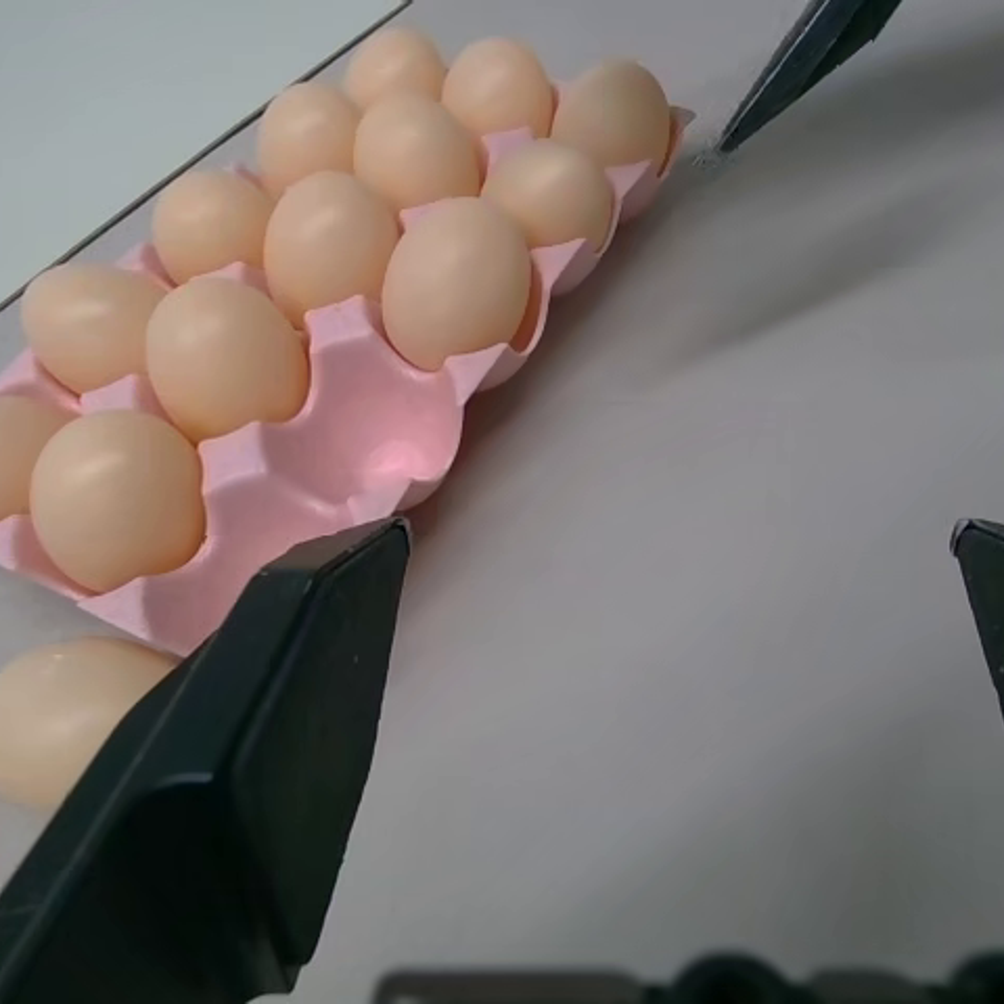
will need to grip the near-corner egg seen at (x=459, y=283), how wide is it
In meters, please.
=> Roughly 0.041 m.
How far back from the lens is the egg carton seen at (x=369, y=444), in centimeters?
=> Estimated at 21.3 cm.
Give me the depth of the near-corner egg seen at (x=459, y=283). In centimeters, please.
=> Roughly 20.9 cm.
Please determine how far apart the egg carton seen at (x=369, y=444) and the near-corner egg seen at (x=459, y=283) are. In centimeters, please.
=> roughly 4.7 cm
